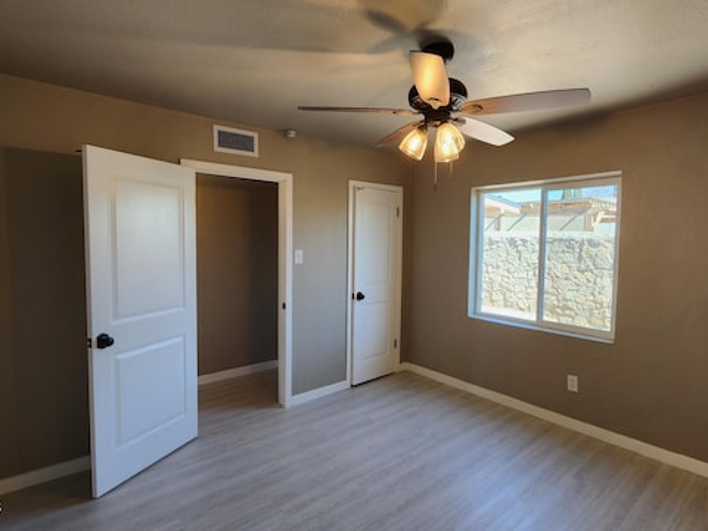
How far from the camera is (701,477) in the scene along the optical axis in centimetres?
234

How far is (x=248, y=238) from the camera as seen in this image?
4496 millimetres

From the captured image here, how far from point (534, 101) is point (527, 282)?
2.10 metres

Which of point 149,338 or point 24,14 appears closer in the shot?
point 24,14

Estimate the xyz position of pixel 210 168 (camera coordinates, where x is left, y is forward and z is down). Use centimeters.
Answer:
(107, 311, -73)

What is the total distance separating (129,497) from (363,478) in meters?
1.34

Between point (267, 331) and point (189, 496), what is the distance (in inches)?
93.6

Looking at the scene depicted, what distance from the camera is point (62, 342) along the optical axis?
2.63 meters

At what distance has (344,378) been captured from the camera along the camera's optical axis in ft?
13.0

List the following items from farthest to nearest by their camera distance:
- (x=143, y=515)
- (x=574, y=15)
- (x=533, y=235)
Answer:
(x=533, y=235), (x=143, y=515), (x=574, y=15)

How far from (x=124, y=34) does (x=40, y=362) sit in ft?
6.41

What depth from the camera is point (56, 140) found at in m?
2.55

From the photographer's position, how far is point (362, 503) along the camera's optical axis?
224 centimetres

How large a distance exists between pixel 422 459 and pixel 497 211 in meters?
2.24

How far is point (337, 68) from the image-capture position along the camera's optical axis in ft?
6.98

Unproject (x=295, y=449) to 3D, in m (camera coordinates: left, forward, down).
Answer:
(0.40, 2.86, 1.30)

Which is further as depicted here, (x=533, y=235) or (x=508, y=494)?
(x=533, y=235)

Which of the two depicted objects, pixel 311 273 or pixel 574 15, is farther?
pixel 311 273

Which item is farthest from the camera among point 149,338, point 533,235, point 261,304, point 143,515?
point 261,304

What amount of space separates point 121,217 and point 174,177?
1.53 ft

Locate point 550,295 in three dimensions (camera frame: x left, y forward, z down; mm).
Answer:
(-1665, 3225, 255)

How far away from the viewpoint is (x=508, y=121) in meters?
2.95

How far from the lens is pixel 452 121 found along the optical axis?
1.91 meters
